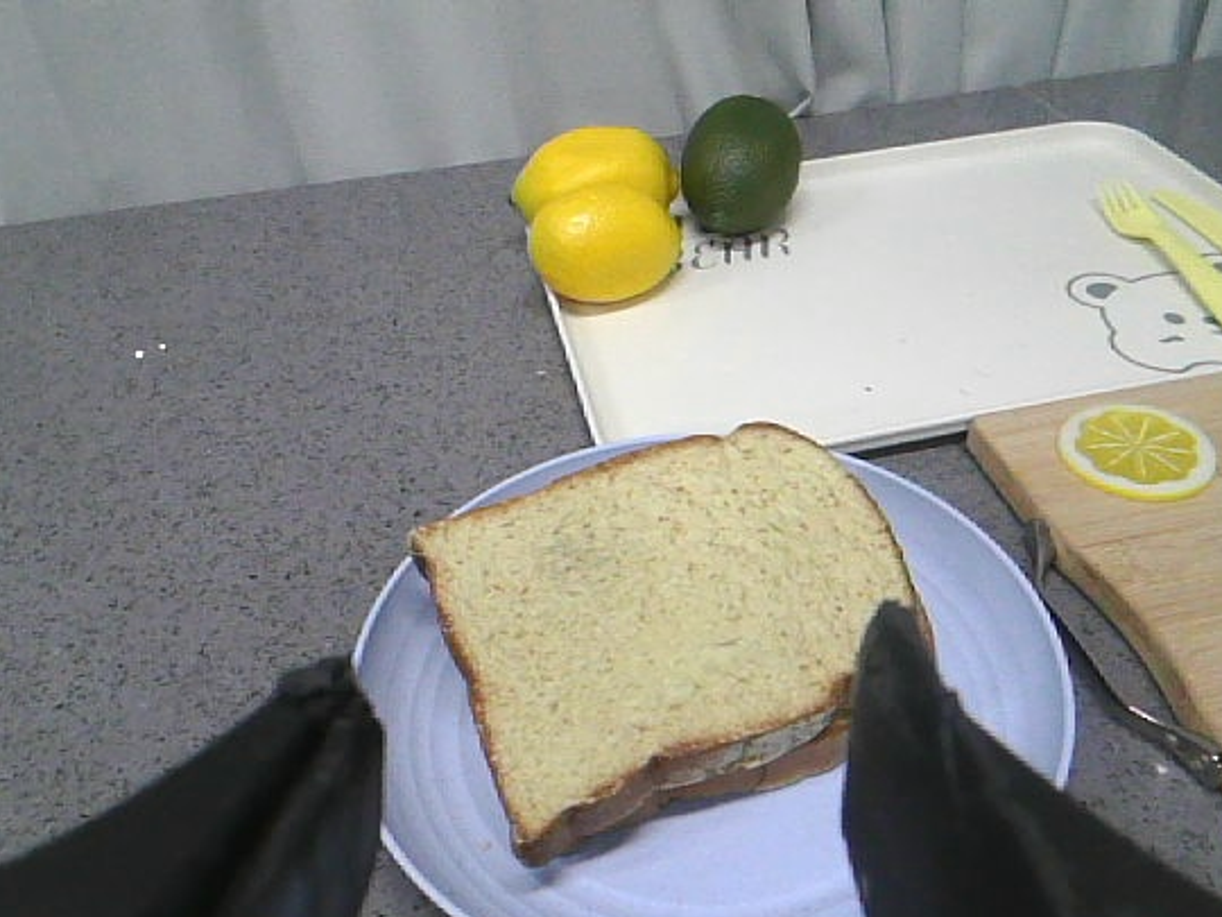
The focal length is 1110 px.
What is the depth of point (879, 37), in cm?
73.8
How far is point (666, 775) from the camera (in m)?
0.31
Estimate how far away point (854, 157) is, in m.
0.67
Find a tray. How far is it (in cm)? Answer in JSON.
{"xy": [937, 284], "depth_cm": 57.4}
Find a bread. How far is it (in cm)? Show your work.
Location: (657, 616)
Edges: (472, 699), (900, 551)
Span in pixels = √((900 − 472)² + (699 − 551)²) = 453 px
Physical span ≈ 13.7 cm
Distance = focal length × physical span ÷ span in pixels = 1110 × 13.7 ÷ 453 = 33.6 cm
